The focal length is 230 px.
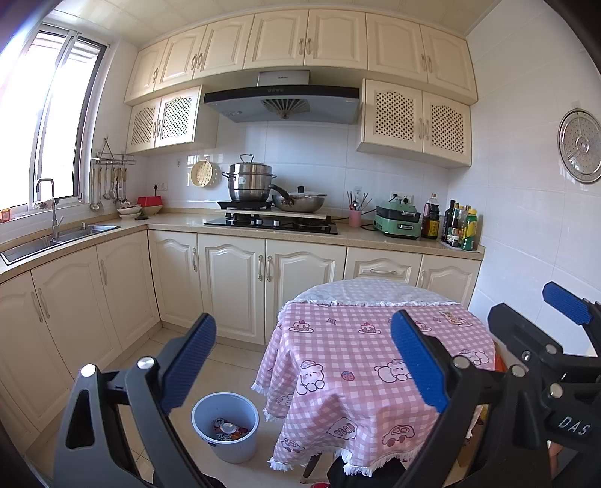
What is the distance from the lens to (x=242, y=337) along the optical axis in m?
1.35

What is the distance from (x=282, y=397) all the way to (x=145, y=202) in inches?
72.27

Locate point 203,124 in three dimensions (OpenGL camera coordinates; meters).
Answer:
(-0.726, 0.926, -1.388)

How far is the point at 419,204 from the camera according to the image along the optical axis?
1.57m

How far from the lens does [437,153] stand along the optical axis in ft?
3.87

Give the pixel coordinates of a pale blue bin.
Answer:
(225, 451)

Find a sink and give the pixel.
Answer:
(56, 240)

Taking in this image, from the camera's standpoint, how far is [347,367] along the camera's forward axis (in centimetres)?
38.4

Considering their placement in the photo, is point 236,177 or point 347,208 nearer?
point 236,177

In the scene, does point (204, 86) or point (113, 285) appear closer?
point (113, 285)

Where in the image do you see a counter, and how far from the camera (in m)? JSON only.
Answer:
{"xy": [263, 229], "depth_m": 1.195}

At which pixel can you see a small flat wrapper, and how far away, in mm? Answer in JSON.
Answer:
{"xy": [453, 318], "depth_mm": 547}

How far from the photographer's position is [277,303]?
4.125 feet

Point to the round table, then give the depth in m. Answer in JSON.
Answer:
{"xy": [361, 360], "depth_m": 0.402}

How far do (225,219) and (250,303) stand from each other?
567 millimetres

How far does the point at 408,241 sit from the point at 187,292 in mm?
1359

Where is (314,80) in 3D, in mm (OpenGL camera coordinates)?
(78, 1111, -1202)

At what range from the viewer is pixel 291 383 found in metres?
0.47

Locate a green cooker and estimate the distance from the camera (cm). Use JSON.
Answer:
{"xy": [398, 222], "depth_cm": 119.2}

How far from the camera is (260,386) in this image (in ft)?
2.05

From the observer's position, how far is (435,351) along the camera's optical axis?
0.07 m

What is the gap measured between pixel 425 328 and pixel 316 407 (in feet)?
1.13

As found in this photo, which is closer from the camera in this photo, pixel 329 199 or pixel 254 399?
pixel 254 399
